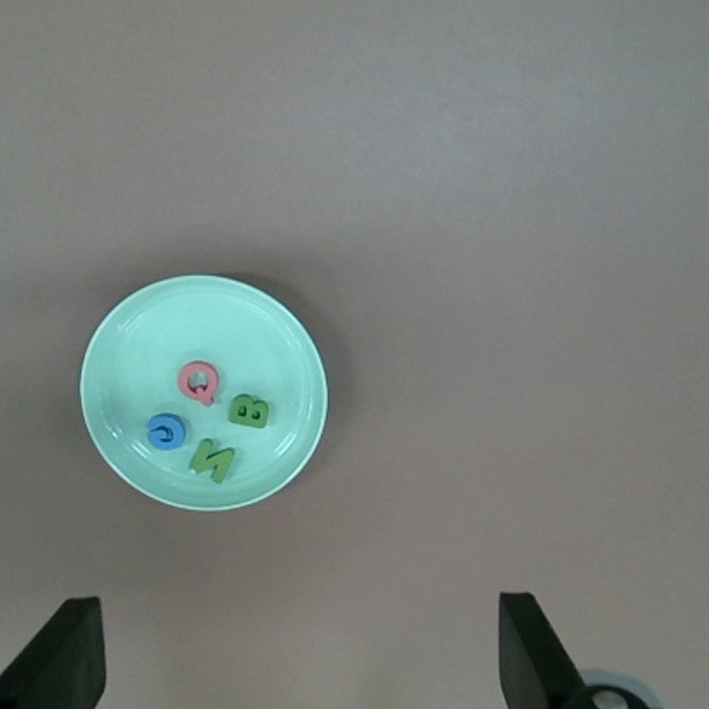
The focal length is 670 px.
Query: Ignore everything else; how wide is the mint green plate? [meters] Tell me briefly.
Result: Around 0.197 meters, I'd say.
